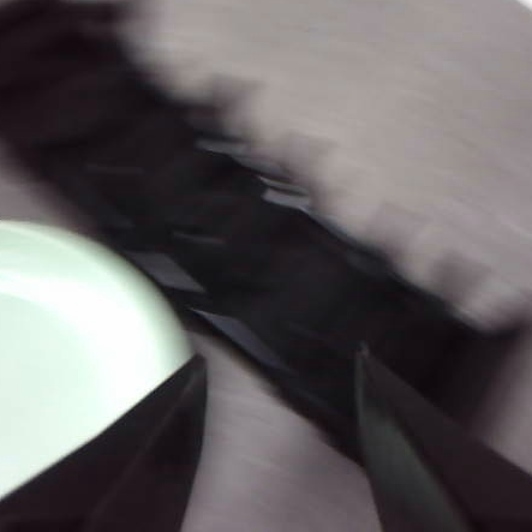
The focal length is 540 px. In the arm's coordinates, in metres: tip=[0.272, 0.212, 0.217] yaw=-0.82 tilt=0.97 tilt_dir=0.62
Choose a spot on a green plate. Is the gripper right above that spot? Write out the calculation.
Green plate: at (28, 336)
Going straight down, the gripper lands at: (206, 502)
Error right in the picture ~ -0.104 m
Error up in the picture ~ 0.076 m
Picture right, in the arm's axes = (cos(yaw), sin(yaw)) = (cos(-0.82), sin(-0.82)) = (0.682, -0.731)
Picture up, in the arm's axes = (-sin(yaw), cos(yaw)) = (0.731, 0.682)
Move = error right * picture right + error up * picture up = -0.104 * (0.682, -0.731) + 0.076 * (0.731, 0.682) = (-0.015, 0.128) m
New position = tip + move = (0.272, 0.212) + (-0.015, 0.128) = (0.257, 0.340) m
Length of the move = sqrt((-0.015)**2 + 0.128**2) = 0.129 m
Lined up (within 0.02 m)? 0.129 >= 0.02, so no
